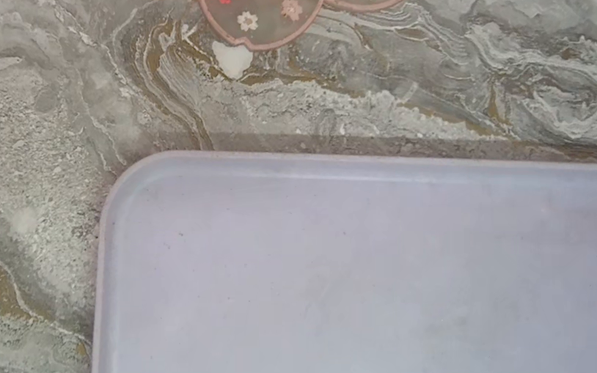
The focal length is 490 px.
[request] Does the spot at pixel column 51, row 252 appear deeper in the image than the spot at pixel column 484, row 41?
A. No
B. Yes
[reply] A.
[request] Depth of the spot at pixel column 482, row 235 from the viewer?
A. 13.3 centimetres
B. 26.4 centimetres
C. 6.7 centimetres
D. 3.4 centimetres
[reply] B.
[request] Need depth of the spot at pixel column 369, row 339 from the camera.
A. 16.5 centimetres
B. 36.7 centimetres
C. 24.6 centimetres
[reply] C.
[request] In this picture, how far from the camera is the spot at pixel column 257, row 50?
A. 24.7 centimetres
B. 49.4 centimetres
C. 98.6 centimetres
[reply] A.
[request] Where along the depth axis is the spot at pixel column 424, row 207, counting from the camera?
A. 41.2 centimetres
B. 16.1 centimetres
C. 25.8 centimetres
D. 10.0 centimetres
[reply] C.
